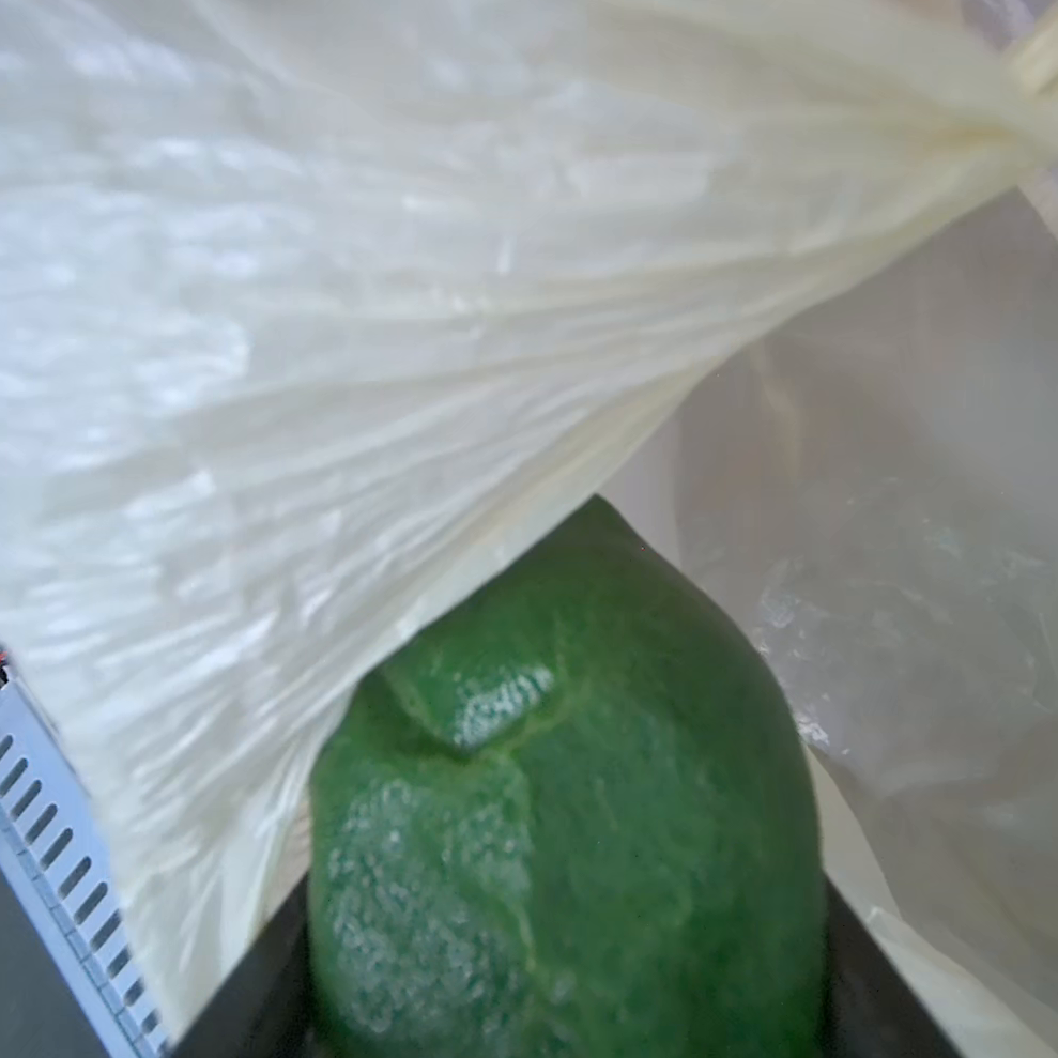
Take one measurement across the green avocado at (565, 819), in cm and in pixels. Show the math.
Actual size ≈ 5.0 cm
Edge pixels: (311, 819), (817, 819)
Apparent size = 817 − 311 = 506 px
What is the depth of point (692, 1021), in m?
0.063
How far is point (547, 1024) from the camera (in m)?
0.062
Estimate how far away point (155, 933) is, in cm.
8.1
